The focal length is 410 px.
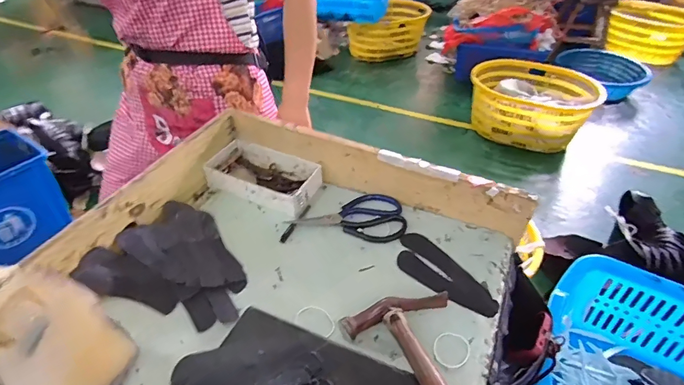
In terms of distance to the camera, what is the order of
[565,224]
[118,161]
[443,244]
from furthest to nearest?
1. [565,224]
2. [118,161]
3. [443,244]

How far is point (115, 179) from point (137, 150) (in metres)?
0.08

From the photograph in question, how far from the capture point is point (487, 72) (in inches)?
83.84

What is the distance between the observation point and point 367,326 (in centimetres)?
51.8

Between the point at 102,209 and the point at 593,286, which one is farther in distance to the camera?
the point at 593,286

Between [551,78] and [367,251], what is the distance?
195.1 cm

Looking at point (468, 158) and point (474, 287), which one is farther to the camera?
point (468, 158)

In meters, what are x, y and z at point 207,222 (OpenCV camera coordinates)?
(-0.219, 0.048, 0.672)

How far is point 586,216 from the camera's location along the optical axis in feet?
5.84

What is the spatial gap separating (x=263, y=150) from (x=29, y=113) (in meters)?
1.92

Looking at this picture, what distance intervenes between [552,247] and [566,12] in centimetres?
159.5

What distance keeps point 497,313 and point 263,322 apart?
304 millimetres

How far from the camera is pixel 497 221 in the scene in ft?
2.14

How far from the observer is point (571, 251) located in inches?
63.22

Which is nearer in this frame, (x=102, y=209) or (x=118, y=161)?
(x=102, y=209)

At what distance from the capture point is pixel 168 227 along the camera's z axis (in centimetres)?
61.0

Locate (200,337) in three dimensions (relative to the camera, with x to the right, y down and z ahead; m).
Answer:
(-0.177, 0.181, 0.519)

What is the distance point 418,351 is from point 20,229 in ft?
4.47

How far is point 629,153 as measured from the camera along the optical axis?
2173mm

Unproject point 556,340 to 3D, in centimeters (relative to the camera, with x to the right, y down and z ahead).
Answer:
(29.6, 20.4, 57.2)

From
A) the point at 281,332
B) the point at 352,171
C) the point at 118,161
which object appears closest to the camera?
the point at 281,332

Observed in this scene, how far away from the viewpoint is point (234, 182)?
0.70 m

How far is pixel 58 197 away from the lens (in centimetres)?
136.6
